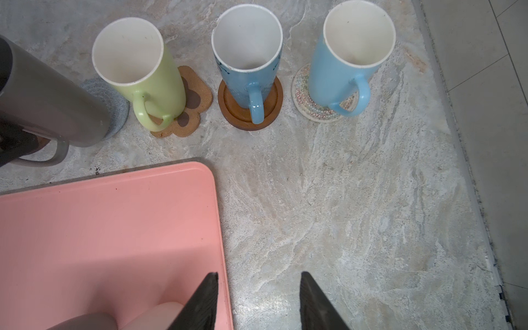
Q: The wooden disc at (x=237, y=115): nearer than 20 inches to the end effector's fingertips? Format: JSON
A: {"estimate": true}
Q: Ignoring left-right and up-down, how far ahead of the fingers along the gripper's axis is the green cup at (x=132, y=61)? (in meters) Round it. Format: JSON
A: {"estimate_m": 0.23}
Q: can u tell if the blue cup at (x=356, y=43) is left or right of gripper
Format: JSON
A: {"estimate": "right"}
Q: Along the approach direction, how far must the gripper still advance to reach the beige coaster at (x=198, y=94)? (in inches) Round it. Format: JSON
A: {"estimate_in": 11}
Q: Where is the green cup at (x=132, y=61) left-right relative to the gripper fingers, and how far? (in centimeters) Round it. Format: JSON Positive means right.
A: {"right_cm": -16}
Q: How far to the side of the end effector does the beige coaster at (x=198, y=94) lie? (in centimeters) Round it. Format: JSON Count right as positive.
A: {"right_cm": -9}
